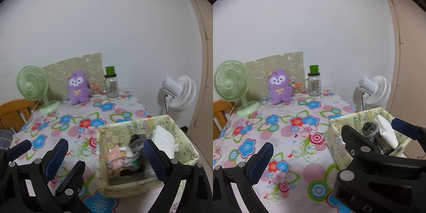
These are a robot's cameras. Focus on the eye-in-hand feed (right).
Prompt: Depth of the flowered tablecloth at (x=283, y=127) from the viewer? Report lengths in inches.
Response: 15 in

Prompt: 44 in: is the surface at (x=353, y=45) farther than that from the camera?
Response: nope

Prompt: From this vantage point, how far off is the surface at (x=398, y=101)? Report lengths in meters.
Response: 0.94 m

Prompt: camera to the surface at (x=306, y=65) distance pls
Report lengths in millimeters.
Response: 654 mm

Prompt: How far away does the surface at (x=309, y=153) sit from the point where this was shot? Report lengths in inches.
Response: 11 in

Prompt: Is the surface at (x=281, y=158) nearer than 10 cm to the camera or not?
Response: nope

